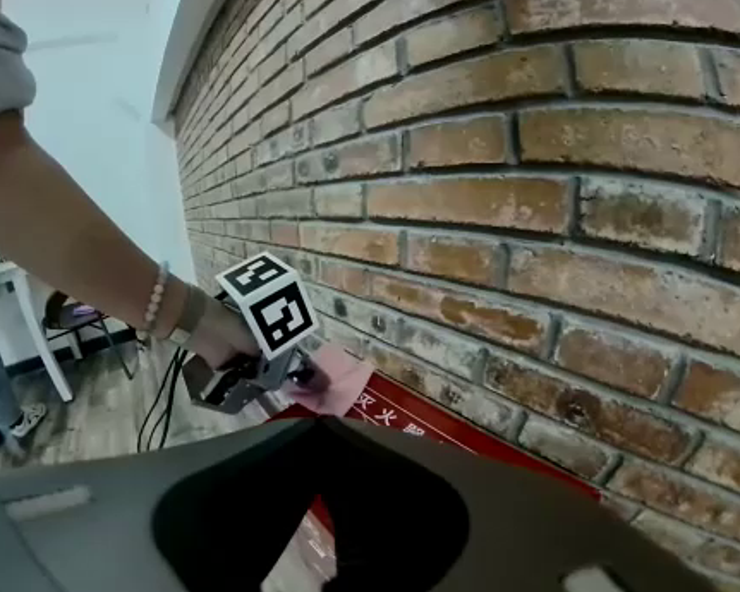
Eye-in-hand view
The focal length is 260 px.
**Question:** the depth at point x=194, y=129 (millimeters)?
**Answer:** 846 millimeters

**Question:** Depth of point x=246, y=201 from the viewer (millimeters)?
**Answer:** 620 millimeters

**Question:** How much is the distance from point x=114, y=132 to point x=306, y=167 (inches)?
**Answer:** 67.4 inches

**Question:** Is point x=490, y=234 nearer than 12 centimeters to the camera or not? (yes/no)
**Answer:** no

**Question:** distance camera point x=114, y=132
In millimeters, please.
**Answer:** 951 millimeters

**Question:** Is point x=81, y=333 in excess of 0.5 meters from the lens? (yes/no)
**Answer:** yes

